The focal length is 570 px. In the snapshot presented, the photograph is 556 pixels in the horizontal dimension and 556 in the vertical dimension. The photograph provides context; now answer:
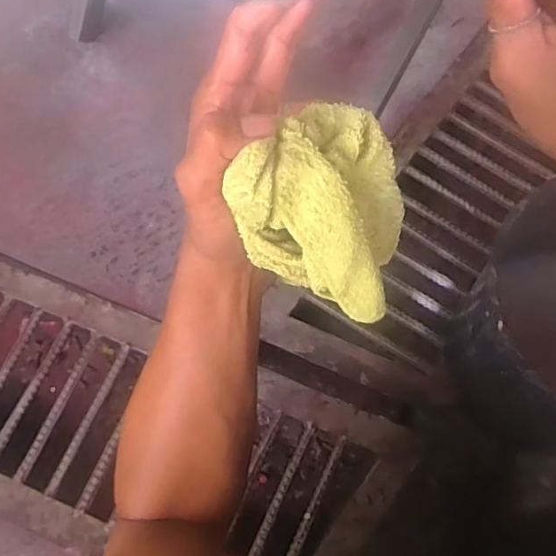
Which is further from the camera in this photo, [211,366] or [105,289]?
[105,289]

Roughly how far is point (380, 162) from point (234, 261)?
10.2cm

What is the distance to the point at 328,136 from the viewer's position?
0.960 feet

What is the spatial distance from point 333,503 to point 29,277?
623 millimetres

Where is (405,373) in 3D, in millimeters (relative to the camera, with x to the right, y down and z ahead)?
(189, 142, 853)

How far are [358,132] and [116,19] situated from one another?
2.929ft

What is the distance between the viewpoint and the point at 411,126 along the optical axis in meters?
1.037

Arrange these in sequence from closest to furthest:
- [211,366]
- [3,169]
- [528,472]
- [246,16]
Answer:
[246,16]
[211,366]
[528,472]
[3,169]

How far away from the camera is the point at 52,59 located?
1.028 m

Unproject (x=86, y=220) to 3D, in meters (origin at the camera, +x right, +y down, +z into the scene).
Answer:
(-0.308, -0.093, 0.928)

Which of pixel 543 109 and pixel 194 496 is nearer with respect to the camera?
pixel 543 109

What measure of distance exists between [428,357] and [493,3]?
666 millimetres

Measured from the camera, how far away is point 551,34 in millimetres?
277

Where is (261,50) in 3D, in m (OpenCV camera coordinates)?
(-0.009, -0.119, 0.302)

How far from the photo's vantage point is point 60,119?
38.74 inches

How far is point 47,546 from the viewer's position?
0.804m

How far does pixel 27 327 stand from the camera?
878 millimetres

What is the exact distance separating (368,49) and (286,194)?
2.955 ft

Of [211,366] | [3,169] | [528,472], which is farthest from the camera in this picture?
[3,169]

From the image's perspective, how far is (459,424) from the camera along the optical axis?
83.3 centimetres

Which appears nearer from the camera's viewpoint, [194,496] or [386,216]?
[386,216]

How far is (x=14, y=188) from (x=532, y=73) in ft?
2.785

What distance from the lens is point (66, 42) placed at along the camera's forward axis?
3.397 ft
